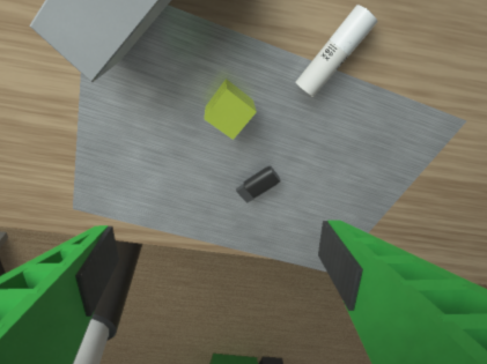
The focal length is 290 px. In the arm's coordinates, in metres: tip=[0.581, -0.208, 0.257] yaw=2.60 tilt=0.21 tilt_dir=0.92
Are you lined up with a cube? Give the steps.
Cube: pixel (229, 109)
Where the gripper would land: (219, 85)
Error right in the picture ≈ 0.009 m
Error up in the picture ≈ -0.011 m
Picture right, in the arm's axes = (cos(yaw), sin(yaw)) = (cos(2.60), sin(2.60)) = (-0.857, 0.516)
Picture up, in the arm's axes = (-sin(yaw), cos(yaw)) = (-0.516, -0.857)
Move = error right × picture right + error up × picture up = 0.009 × (-0.857, 0.516) + (-0.011) × (-0.516, -0.857) = (-0.002, 0.014) m
Goal = tip + move = (0.581, -0.208) + (-0.002, 0.014) = (0.579, -0.194) m
Length of the move = √((-0.002)² + 0.014²) = 0.014 m
Lined up (within 0.02 m)? 0.014 < 0.02, so yes
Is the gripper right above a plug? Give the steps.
Plug: pixel (258, 184)
Where the gripper would land: (219, 85)
Error right in the picture ≈ 0.041 m
Error up in the picture ≈ -0.100 m
Picture right, in the arm's axes = (cos(yaw), sin(yaw)) = (cos(2.60), sin(2.60)) = (-0.857, 0.516)
Picture up, in the arm's axes = (-sin(yaw), cos(yaw)) = (-0.516, -0.857)
Move = error right × picture right + error up × picture up = 0.041 × (-0.857, 0.516) + (-0.100) × (-0.516, -0.857) = (0.016, 0.107) m
Goal = tip + move = (0.581, -0.208) + (0.016, 0.107) = (0.597, -0.101) m
Length of the move = √(0.016² + 0.107²) = 0.108 m
Lined up (within 0.02 m)? 0.108 ≥ 0.02, so no
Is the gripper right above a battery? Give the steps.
Battery: pixel (336, 49)
Where the gripper would land: (219, 85)
Error right in the picture ≈ 0.096 m
Error up in the picture ≈ 0.031 m
Picture right, in the arm's axes = (cos(yaw), sin(yaw)) = (cos(2.60), sin(2.60)) = (-0.857, 0.516)
Picture up, in the arm's axes = (-sin(yaw), cos(yaw)) = (-0.516, -0.857)
Move = error right × picture right + error up × picture up = 0.096 × (-0.857, 0.516) + 0.031 × (-0.516, -0.857) = (-0.098, 0.023) m
Goal = tip + move = (0.581, -0.208) + (-0.098, 0.023) = (0.483, -0.185) m
Length of the move = √((-0.098)² + 0.023²) = 0.101 m
Lined up (within 0.02 m)? 0.101 ≥ 0.02, so no
